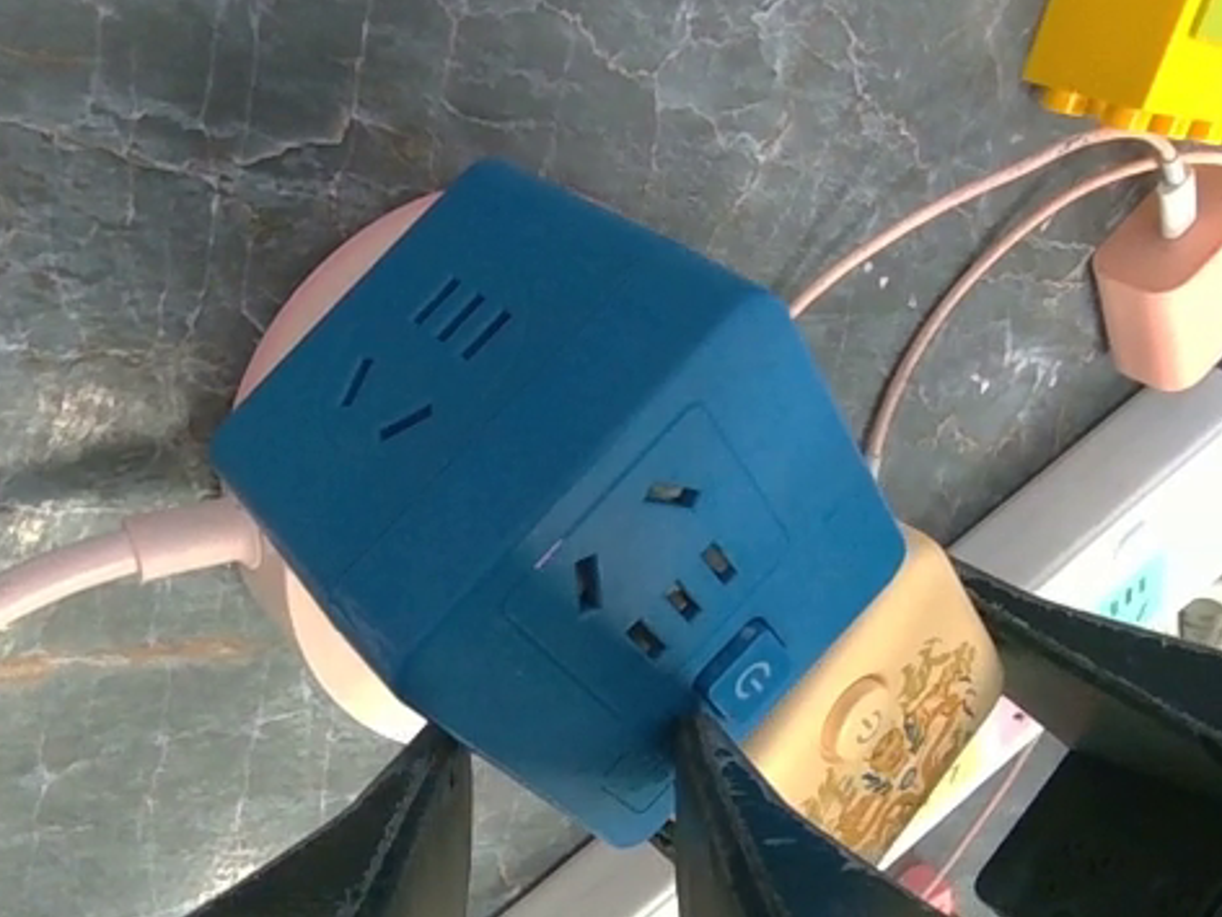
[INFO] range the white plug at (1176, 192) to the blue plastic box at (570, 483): 237 millimetres
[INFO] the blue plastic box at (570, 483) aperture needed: 77 millimetres
